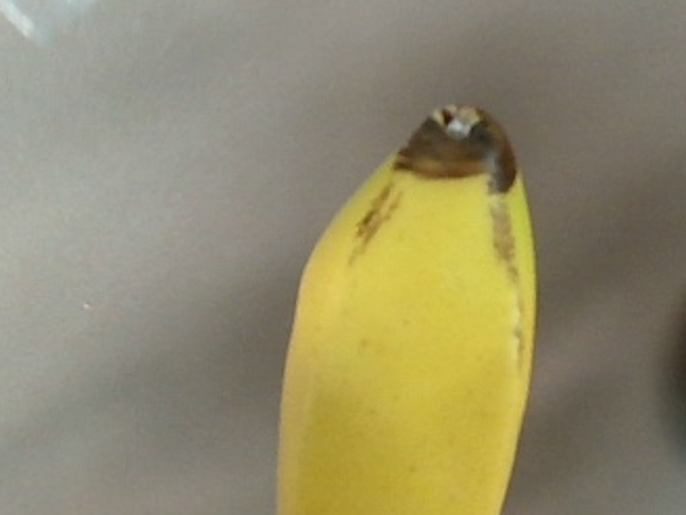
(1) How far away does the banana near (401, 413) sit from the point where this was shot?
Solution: 11.2 cm
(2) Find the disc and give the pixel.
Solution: no disc in view
